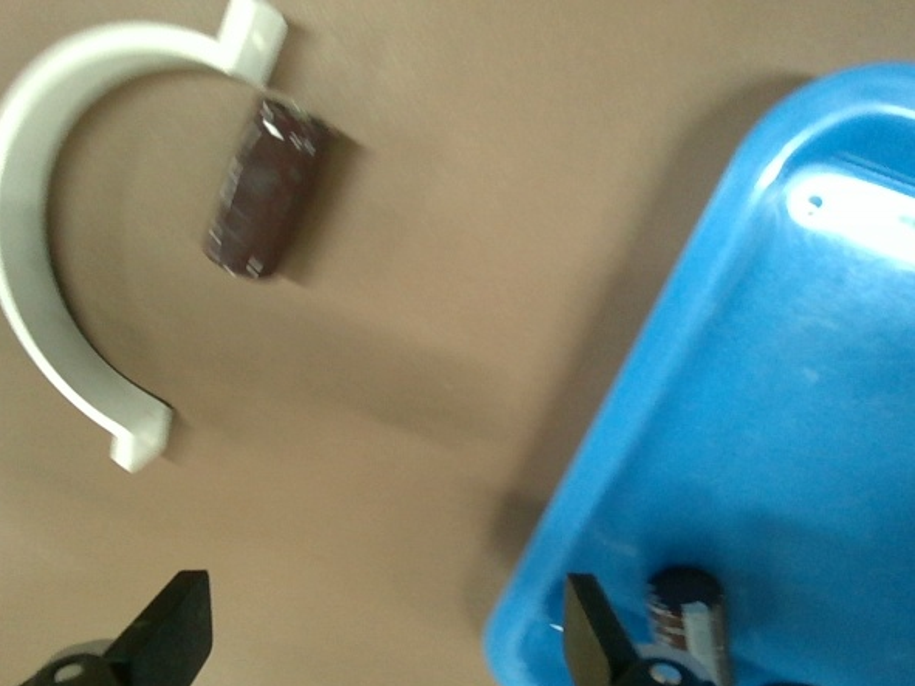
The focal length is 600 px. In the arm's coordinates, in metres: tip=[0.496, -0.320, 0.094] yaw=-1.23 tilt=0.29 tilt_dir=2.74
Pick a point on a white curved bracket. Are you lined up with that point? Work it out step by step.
White curved bracket: pixel (95, 61)
Where the gripper would land: (446, 453)
Gap right in the image ≈ -0.128 m
Gap up in the image ≈ 0.157 m
Image right, in the arm's axes = (cos(yaw), sin(yaw)) = (cos(-1.23), sin(-1.23)) = (0.334, -0.942)
Image up, in the arm's axes = (-sin(yaw), cos(yaw)) = (0.942, 0.334)
Move = gap right * image right + gap up * image up = -0.128 * (0.334, -0.942) + 0.157 * (0.942, 0.334) = (0.105, 0.173) m
New position = tip + move = (0.496, -0.320) + (0.105, 0.173) = (0.601, -0.147) m
Distance to move = sqrt(0.105^2 + 0.173^2) = 0.202 m
Lined up (within 0.02 m)? 0.202 >= 0.02, so no
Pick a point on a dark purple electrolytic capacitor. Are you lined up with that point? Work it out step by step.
Dark purple electrolytic capacitor: pixel (267, 189)
Where the gripper would land: (446, 453)
Gap right in the image ≈ -0.060 m
Gap up in the image ≈ 0.110 m
Image right, in the arm's axes = (cos(yaw), sin(yaw)) = (cos(-1.23), sin(-1.23)) = (0.334, -0.942)
Image up, in the arm's axes = (-sin(yaw), cos(yaw)) = (0.942, 0.334)
Move = gap right * image right + gap up * image up = -0.060 * (0.334, -0.942) + 0.110 * (0.942, 0.334) = (0.084, 0.093) m
New position = tip + move = (0.496, -0.320) + (0.084, 0.093) = (0.580, -0.227) m
Distance to move = sqrt(0.084^2 + 0.093^2) = 0.125 m
Lined up (within 0.02 m)? 0.125 >= 0.02, so no
